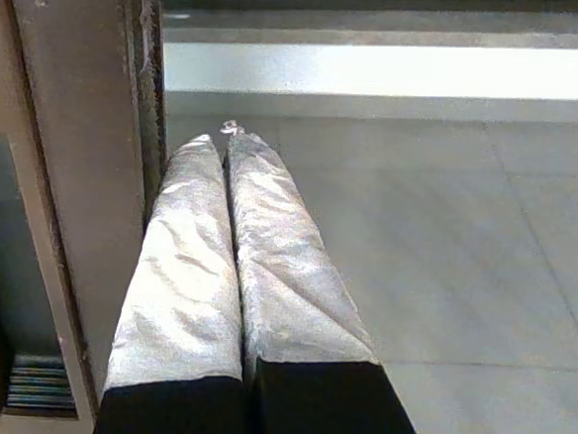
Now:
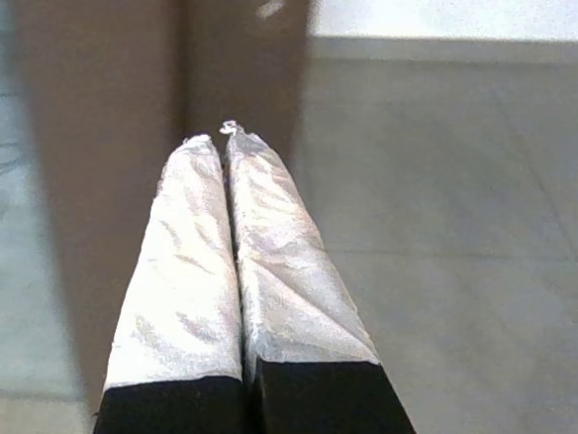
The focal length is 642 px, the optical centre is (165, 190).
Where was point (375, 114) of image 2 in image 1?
[366, 186]
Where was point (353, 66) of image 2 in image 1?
[343, 129]
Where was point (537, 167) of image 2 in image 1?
[549, 253]
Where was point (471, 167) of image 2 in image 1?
[474, 253]
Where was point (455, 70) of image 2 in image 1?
[456, 134]
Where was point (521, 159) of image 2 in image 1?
[530, 242]
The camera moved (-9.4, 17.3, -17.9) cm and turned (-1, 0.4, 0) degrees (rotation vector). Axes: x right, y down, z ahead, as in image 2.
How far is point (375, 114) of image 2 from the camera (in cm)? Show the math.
Same point in image 1: (366, 186)
Lens distortion: small
Without the rotation = (366, 186) rotated by (1, -0.4, 0) degrees = (361, 175)
Shift in y = 175 - 114 = 61 px
Pixels from centre = 175 - 190 = -15 px
Depth = (focal length × move down - pixels from centre × move ahead) / shift = (642 × 17.3 - (-15) × (-17.9)) / 61 = (11106.6 - 268.5) / 61 = 10838.1 / 61 = 177.7 cm
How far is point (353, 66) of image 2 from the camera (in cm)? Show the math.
Same point in image 1: (343, 129)
Lens distortion: small
Without the rotation = (343, 129) rotated by (1, -0.4, 0) degrees = (339, 118)
Shift in y = 118 - 66 = 52 px
Pixels from centre = 118 - 190 = -72 px
Depth = (focal length × move down - pixels from centre × move ahead) / shift = (642 × 17.3 - (-72) × (-17.9)) / 52 = (11106.6 - 1288.8) / 52 = 9817.8 / 52 = 188.8 cm
